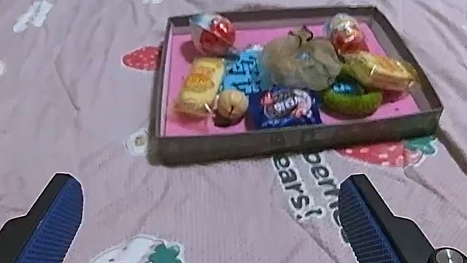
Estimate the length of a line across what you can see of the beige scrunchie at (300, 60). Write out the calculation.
Real size: about 9.3 cm
Opposite edges: (261, 52), (342, 65)
Size in pixels = sqrt((342 - 261)^2 + (65 - 52)^2) = 82 px
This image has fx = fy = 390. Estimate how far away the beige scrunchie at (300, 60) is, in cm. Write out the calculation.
Depth = focal length * real size / size in pixels = 390 * 9.3 / 82 = 44.2 cm
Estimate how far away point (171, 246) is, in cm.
29.4
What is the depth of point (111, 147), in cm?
39.1
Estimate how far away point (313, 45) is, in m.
0.44
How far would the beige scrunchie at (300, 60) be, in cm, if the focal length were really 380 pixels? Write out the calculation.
Depth = focal length * real size / size in pixels = 380 * 9.3 / 82 = 43.1 cm
